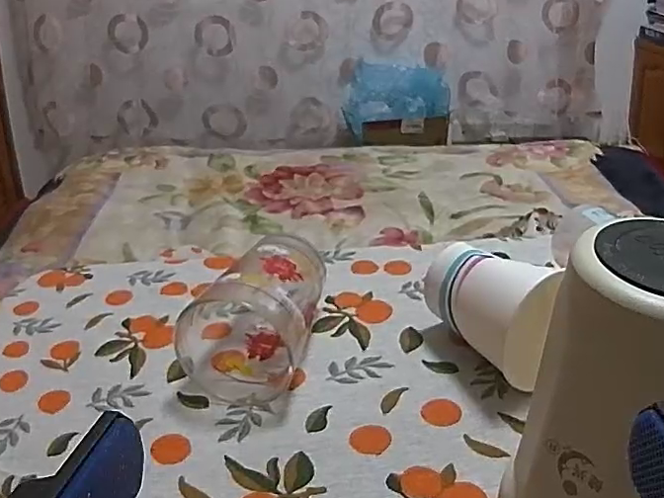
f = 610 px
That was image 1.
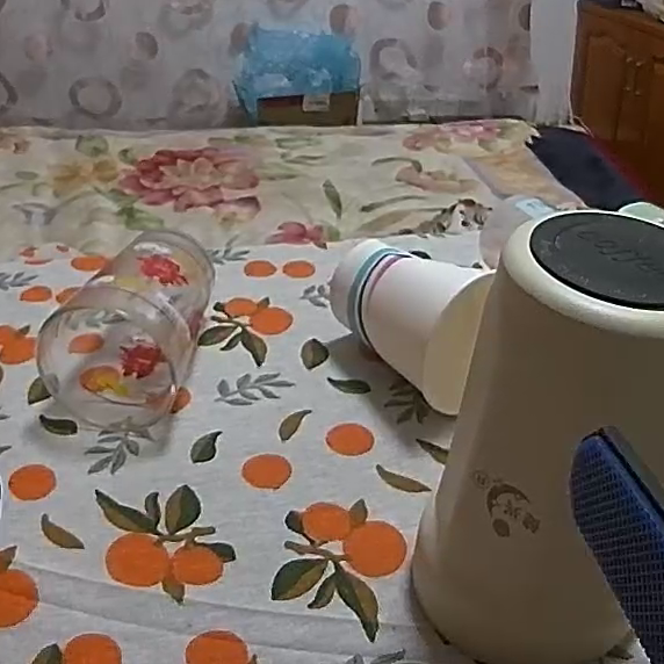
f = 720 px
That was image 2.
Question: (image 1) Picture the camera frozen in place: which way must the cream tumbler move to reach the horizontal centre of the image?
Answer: left

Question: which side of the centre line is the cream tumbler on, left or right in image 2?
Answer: right

